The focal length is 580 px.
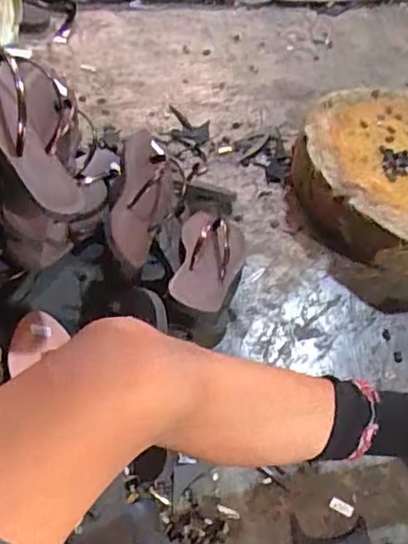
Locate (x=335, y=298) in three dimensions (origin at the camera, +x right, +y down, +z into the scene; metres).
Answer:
(0.176, 0.041, 0.789)

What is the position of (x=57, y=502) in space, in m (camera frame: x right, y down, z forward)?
(-0.102, 0.161, 0.382)

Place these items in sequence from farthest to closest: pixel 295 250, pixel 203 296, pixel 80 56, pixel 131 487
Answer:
pixel 80 56 > pixel 295 250 > pixel 203 296 > pixel 131 487

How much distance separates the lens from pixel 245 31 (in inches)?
49.69

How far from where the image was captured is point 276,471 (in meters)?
0.606

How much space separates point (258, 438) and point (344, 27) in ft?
3.580

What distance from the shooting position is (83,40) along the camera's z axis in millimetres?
1195

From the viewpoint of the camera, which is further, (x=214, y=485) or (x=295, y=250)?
(x=295, y=250)

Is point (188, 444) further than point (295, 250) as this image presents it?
No

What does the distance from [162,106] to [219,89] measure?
0.412ft

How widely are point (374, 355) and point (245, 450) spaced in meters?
0.298

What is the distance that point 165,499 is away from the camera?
0.581m

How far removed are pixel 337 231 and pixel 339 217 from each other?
2.0 centimetres

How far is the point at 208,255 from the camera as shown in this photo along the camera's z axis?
2.432 ft

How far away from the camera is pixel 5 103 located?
0.651 m

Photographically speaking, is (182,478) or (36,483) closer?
(36,483)

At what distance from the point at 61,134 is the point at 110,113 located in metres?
0.361

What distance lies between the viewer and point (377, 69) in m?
1.222

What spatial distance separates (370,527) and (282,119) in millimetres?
714

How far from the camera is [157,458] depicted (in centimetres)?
61.7

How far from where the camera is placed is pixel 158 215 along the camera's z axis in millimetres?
741

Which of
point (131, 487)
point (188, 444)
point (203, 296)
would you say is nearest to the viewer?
point (188, 444)

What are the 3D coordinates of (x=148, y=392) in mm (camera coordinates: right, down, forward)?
(-42, 94, 433)
